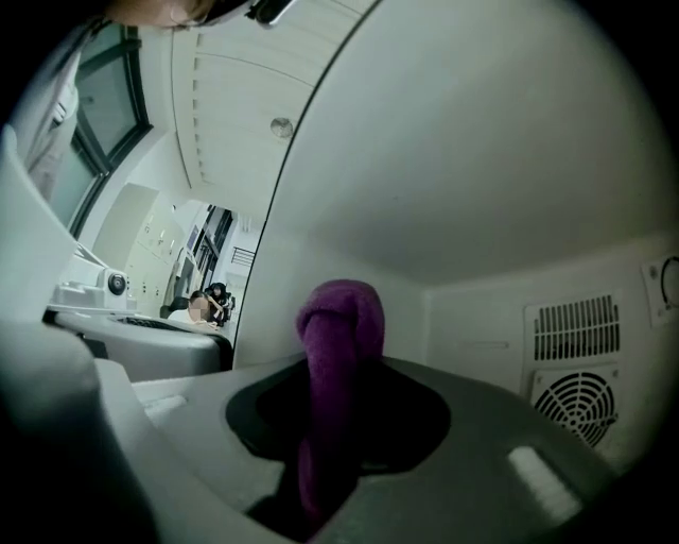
Between the point at (279,150) and the point at (312,196), the one lying at greater depth is the point at (279,150).
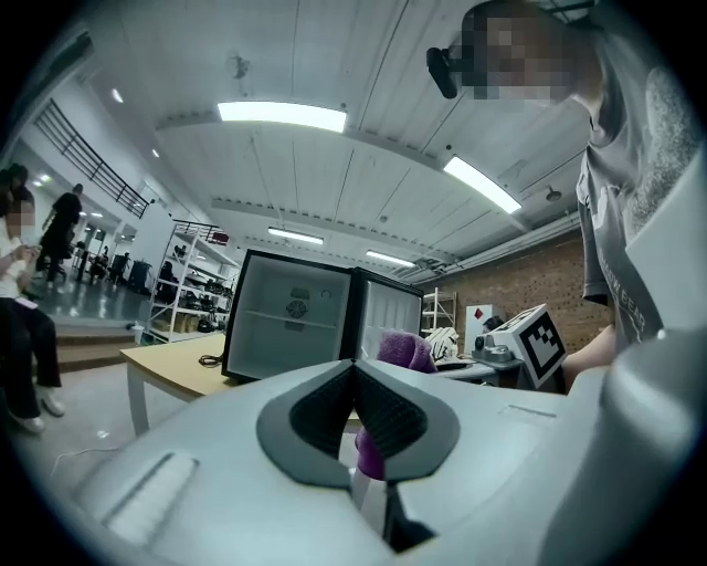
Between the point at (447,297) and the point at (296,263), the one lying at greater depth is the point at (447,297).
